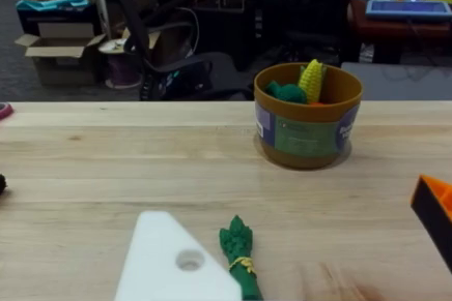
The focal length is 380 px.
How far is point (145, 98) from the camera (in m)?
1.681
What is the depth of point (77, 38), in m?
2.754
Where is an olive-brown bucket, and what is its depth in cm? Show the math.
Position in the image: (304, 130)
Endpoints: (256, 115), (355, 115)
Span in pixels = 355 - 256 = 99 px
Physical span ≈ 12.1 cm
Distance from the camera = focal length * physical span / span in pixels = 380 * 12.1 / 99 = 46.4 cm
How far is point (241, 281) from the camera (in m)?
0.326
